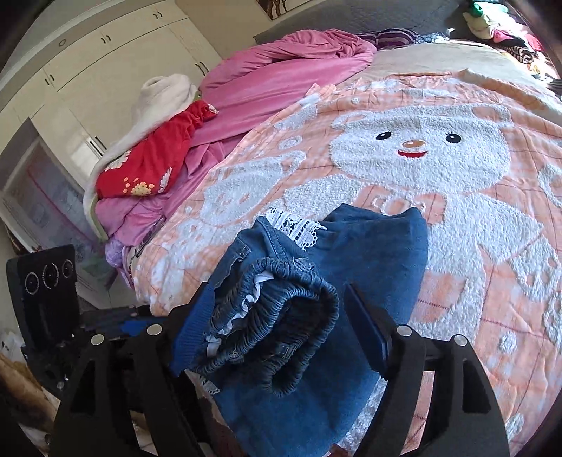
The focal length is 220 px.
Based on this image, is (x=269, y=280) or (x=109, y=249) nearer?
(x=269, y=280)

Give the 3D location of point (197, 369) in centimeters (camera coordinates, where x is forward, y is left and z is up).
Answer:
(12.4, 5.8, -9.9)

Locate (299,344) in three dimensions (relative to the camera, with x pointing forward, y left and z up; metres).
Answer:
(0.124, -0.013, -0.072)

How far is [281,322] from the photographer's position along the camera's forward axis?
13.4 centimetres

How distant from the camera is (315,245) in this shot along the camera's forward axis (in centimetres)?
20.1

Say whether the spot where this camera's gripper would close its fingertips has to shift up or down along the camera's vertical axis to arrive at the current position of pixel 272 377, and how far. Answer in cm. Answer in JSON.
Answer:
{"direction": "down", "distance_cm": 6.0}

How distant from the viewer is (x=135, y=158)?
0.583m

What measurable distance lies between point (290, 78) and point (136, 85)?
2086mm

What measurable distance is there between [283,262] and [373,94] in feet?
1.515

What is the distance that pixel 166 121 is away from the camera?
0.613 m

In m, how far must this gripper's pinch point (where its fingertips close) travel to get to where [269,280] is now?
0.010

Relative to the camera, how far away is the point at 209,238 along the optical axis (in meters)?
0.369

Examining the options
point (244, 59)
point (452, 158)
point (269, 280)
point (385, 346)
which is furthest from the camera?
point (244, 59)

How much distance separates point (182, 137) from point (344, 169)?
0.525 m

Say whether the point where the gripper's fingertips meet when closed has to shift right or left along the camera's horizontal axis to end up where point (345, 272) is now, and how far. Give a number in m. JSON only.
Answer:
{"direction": "right", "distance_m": 0.053}

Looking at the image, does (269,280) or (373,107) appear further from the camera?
(373,107)

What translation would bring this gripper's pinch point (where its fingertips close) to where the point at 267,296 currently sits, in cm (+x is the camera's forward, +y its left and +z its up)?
(0.0, 0.8, -0.4)

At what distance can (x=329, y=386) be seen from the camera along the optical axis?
11.9 cm

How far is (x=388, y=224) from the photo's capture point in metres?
0.156

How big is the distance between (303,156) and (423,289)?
0.986 ft

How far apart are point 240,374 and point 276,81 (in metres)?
0.783

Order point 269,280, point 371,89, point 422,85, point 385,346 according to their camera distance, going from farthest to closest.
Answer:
1. point 371,89
2. point 422,85
3. point 269,280
4. point 385,346

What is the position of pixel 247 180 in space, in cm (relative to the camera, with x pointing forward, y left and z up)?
(42.0, 6.2, 10.2)

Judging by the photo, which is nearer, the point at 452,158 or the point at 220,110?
the point at 452,158

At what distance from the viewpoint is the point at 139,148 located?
598 mm

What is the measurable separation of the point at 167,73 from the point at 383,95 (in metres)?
2.550

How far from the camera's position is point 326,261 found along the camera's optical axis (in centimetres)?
18.5
